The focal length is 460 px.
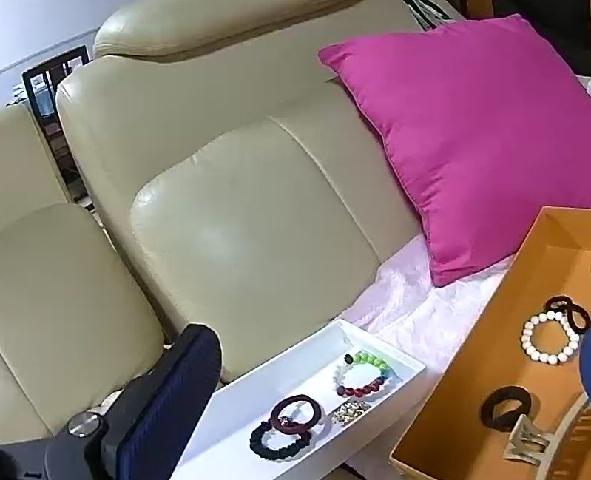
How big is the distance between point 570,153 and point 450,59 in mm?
208

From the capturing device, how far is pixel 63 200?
66.5 centimetres

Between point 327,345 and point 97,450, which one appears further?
point 327,345

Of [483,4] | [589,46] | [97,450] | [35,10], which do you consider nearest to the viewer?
[97,450]

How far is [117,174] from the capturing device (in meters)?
0.588

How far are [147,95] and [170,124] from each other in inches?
2.29

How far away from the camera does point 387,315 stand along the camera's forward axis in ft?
1.719

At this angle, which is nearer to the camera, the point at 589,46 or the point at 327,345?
the point at 327,345

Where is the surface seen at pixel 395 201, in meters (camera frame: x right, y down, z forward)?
(0.132, -0.051, 0.592)

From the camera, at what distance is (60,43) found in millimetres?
3250

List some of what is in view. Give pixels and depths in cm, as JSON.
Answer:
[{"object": "white tray", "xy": [220, 478], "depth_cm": 39.2}]

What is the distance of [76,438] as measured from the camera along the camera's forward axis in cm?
7.6

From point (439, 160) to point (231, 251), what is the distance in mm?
273

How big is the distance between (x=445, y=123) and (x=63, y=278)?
0.554 meters

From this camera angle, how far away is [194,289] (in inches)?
21.35

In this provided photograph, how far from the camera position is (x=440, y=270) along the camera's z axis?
53.4 centimetres

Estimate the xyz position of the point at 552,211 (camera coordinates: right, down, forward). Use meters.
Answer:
(0.303, -0.031, 0.476)

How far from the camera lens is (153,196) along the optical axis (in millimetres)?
558
